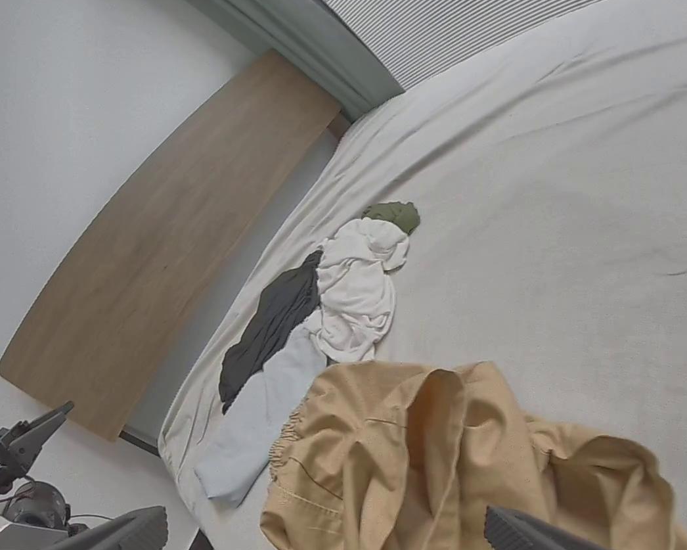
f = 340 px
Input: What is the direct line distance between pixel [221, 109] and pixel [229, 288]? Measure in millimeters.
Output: about 635 millimeters
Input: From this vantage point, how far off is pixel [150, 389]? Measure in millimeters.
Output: about 882 millimeters
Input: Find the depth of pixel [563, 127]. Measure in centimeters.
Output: about 45 centimeters
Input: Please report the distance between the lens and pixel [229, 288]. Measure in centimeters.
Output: about 109 centimeters
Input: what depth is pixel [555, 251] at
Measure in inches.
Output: about 13 inches
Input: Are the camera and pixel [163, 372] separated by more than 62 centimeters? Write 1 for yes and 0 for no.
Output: 1
